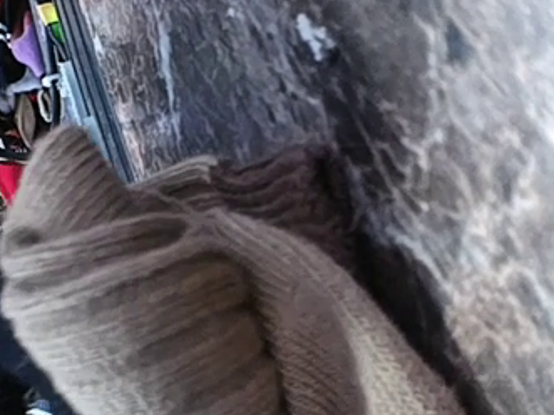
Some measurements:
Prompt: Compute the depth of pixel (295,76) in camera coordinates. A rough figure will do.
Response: around 0.07 metres

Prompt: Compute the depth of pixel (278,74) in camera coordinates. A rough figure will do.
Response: around 0.07 metres

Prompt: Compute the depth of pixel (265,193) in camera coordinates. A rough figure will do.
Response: around 0.07 metres

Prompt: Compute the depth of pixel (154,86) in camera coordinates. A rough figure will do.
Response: around 0.13 metres

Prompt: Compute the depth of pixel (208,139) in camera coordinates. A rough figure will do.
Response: around 0.10 metres

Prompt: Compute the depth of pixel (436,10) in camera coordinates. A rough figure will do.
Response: around 0.04 metres

